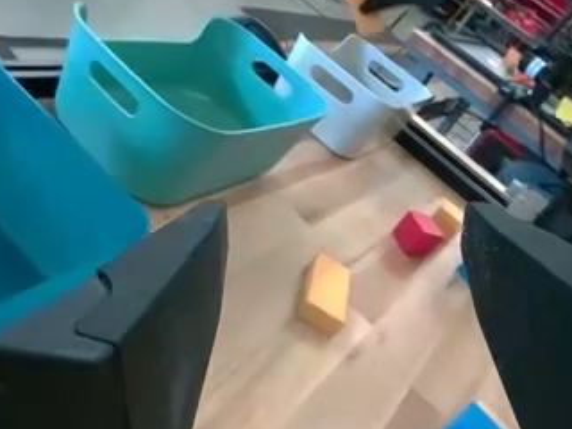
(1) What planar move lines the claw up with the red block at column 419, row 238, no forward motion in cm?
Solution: right by 9.5, down by 21.9
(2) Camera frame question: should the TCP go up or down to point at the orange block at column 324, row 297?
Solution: down
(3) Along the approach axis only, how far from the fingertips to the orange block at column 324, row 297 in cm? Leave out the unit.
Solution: 22.9
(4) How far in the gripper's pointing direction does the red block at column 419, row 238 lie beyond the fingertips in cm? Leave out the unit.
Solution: 36.9
